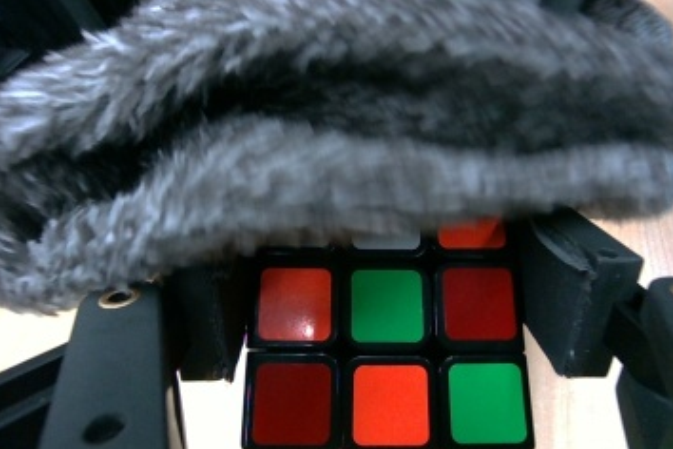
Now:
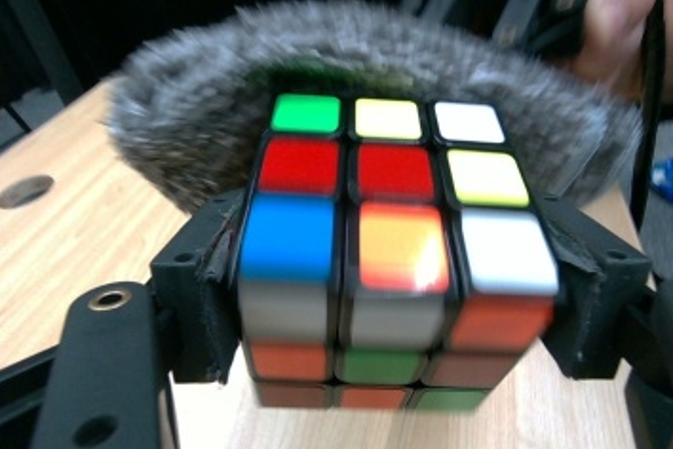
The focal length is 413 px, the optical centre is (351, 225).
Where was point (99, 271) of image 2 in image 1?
hidden
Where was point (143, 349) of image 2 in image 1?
on the gripper
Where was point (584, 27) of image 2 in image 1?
out of view
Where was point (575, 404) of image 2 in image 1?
hidden
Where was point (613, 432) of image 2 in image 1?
out of view
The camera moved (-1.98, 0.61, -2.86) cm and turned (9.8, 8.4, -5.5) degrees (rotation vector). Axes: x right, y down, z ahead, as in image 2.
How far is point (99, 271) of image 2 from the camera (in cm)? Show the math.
In image 1: hidden, so can't triangulate
Estimated depth ≈ 29.9 cm
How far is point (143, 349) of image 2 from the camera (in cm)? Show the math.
In image 1: it moves with the camera, so can't triangulate
Estimated depth ≈ 5.7 cm
